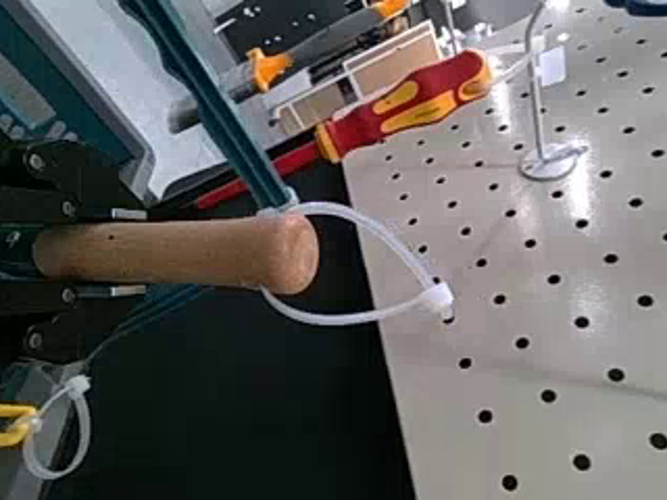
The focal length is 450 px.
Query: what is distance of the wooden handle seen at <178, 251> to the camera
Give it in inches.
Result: 4.2in
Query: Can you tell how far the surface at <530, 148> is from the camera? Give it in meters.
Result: 0.310m
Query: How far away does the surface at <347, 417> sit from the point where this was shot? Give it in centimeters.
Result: 25.6cm
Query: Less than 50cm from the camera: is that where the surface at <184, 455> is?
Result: yes
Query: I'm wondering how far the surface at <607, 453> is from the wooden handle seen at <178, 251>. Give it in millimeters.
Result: 178mm
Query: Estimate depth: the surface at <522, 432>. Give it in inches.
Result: 7.6in
